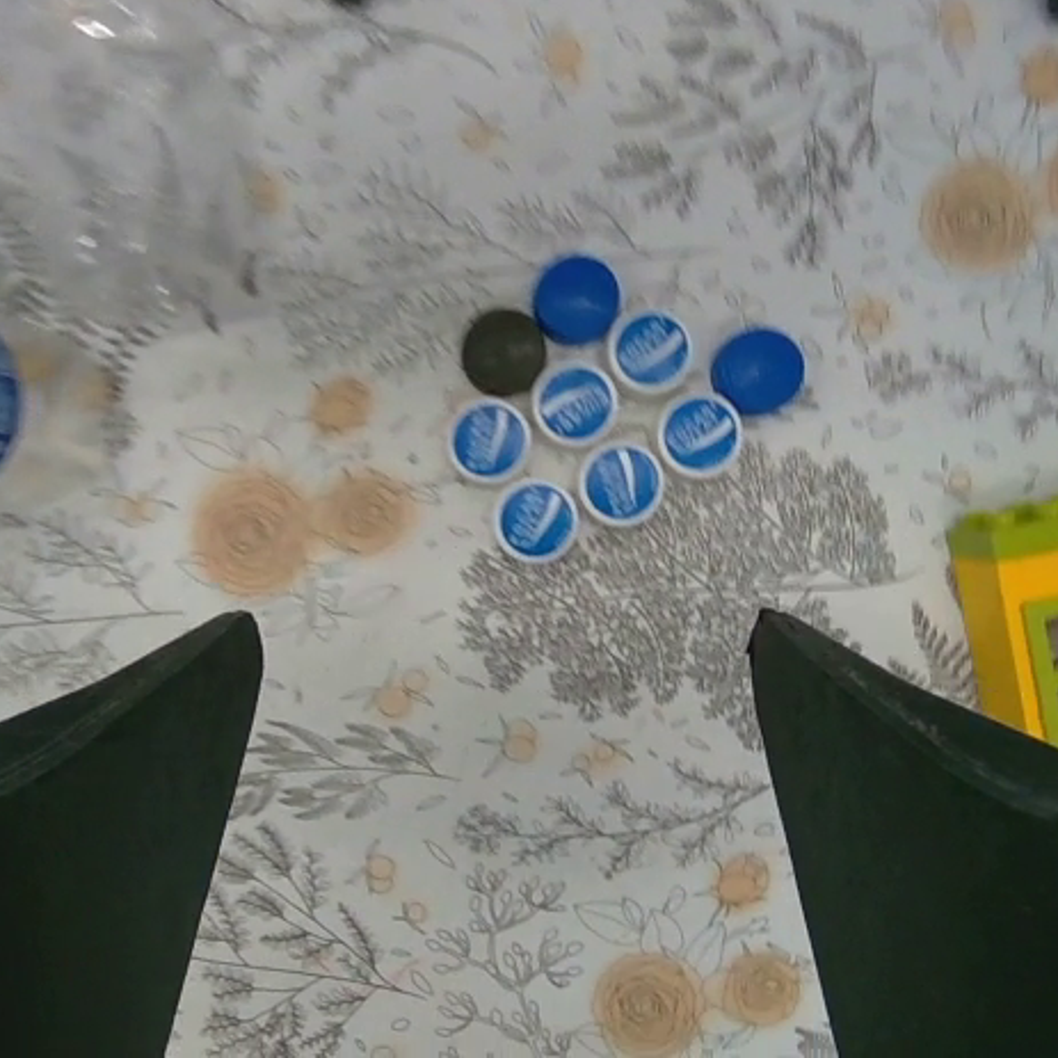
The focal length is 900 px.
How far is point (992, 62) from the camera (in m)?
0.313
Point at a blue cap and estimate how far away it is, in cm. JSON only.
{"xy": [574, 298], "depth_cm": 30.4}
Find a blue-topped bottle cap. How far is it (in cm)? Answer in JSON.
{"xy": [535, 519], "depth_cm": 30.2}
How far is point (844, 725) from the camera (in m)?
0.108
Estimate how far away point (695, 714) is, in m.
0.317
